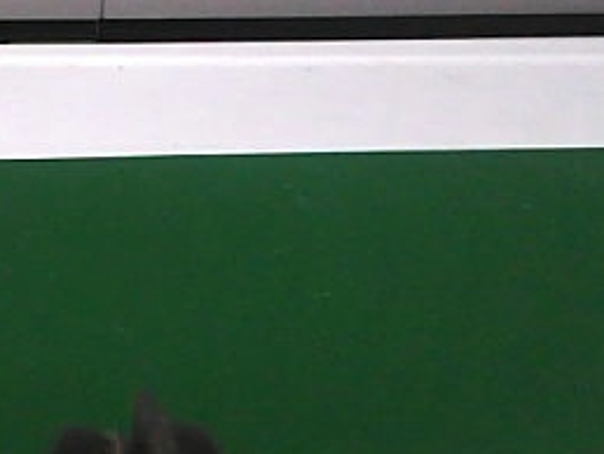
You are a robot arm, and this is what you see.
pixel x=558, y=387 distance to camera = 0.37 m
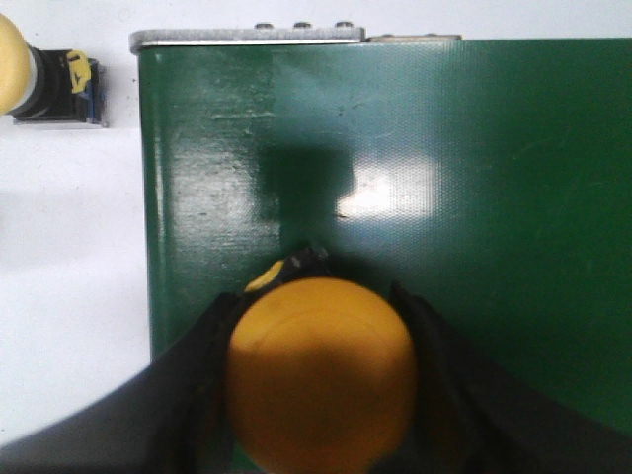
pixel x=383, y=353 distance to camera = 0.10 m
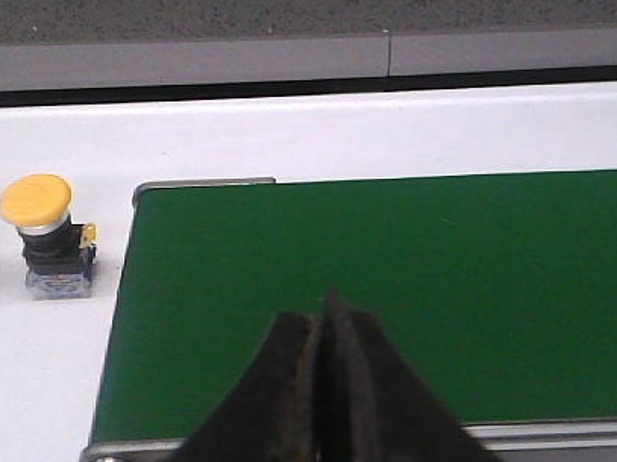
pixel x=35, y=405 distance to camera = 0.40 m
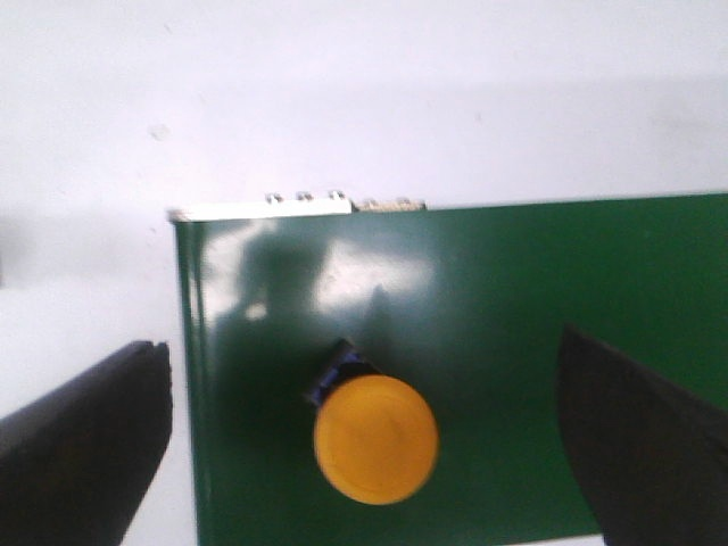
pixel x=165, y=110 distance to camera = 0.30 m
